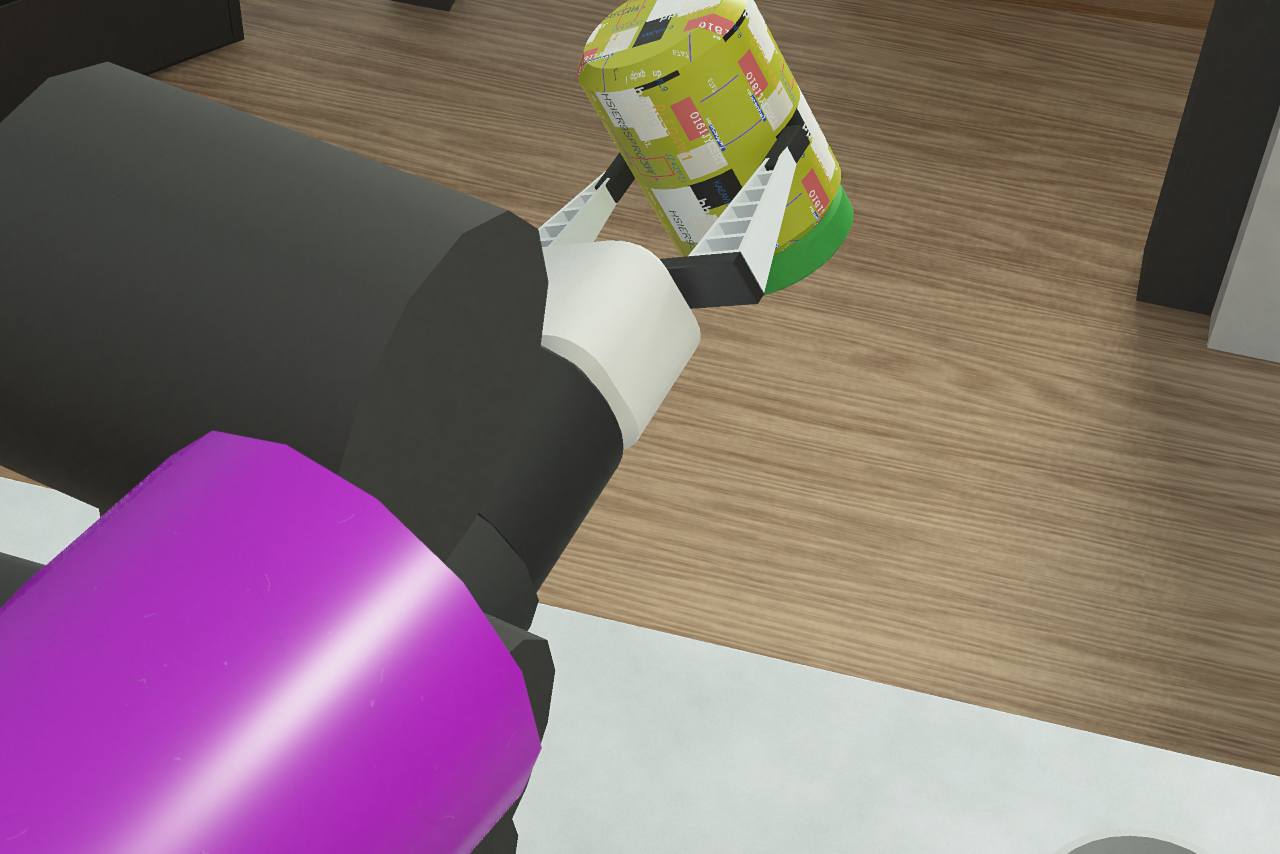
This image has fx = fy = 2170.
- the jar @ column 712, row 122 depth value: 77.2 centimeters
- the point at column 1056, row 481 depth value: 205.0 centimeters
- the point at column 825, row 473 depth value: 204.7 centimeters
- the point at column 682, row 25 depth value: 77.0 centimeters
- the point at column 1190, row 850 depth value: 76.8 centimeters
